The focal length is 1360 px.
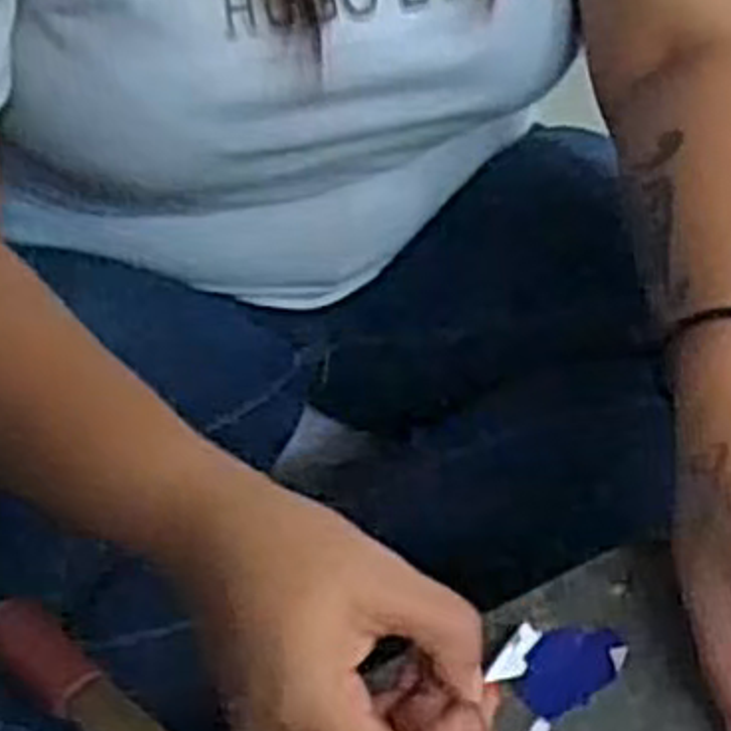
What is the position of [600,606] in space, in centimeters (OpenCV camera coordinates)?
(8.5, 8.7, 48.4)

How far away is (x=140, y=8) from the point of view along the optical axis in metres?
0.55

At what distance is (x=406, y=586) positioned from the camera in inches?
15.71

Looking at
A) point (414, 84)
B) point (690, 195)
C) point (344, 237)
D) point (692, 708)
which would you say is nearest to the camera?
point (692, 708)

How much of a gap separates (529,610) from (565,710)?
0.04 m

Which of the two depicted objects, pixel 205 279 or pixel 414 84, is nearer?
pixel 414 84

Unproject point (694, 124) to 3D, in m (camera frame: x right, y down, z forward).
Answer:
(0.132, -0.097, 0.547)

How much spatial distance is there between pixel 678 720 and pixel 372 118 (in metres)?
0.29

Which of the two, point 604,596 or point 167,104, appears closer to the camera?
point 604,596

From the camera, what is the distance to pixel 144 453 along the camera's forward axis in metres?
0.44

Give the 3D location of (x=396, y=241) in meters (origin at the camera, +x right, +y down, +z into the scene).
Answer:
(0.016, -0.064, 0.717)

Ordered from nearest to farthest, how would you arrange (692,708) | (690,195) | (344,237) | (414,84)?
(692,708) → (690,195) → (414,84) → (344,237)

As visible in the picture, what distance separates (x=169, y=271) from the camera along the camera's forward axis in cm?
69.7

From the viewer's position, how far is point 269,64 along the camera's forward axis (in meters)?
0.57

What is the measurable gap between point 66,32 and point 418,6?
14.4 centimetres

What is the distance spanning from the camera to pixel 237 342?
71.9cm

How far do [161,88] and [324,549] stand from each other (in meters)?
0.25

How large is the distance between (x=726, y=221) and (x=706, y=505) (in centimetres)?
13.5

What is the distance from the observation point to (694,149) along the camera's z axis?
54.2 cm

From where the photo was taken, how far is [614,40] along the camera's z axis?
60.1 cm

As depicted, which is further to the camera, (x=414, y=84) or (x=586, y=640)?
(x=414, y=84)

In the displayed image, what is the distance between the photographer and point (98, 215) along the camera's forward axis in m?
0.68

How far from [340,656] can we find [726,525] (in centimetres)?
14.0
